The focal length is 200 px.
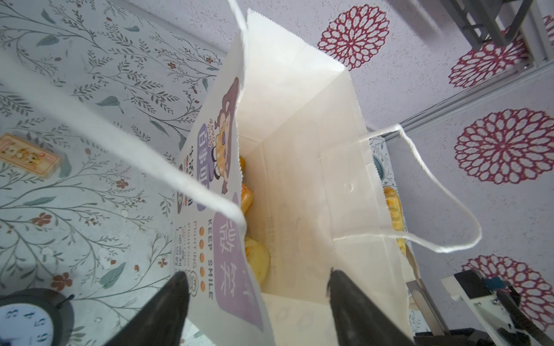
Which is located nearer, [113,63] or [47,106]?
[47,106]

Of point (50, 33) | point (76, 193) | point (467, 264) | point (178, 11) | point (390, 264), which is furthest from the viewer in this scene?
point (467, 264)

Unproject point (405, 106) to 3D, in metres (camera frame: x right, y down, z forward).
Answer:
(0.465, -0.227, 0.751)

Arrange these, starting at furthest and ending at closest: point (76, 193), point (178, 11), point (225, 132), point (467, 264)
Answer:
point (467, 264) → point (178, 11) → point (76, 193) → point (225, 132)

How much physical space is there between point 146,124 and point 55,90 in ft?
0.396

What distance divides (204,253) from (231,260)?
65mm

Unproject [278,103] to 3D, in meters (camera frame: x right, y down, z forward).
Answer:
(0.001, -0.078, 0.235)

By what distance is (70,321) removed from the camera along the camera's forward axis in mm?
204

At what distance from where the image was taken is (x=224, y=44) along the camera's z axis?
1.605ft

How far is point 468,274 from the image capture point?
0.306 metres

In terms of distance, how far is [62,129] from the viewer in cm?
25.5

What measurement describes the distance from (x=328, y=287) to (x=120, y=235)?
28.0 cm

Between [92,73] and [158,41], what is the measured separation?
147 millimetres

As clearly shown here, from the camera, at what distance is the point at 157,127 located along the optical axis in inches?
13.14

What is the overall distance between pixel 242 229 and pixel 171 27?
52.0cm

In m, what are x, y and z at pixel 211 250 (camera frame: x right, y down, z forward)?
(-0.049, 0.054, 0.142)

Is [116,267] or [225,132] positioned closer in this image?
[225,132]

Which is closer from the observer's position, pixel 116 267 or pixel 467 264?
pixel 116 267

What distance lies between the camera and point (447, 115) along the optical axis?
0.743m

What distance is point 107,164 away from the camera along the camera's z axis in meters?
0.276

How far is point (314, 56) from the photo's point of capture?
0.185 m

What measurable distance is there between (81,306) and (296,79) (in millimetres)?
355

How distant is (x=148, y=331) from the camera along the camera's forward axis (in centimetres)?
5.9
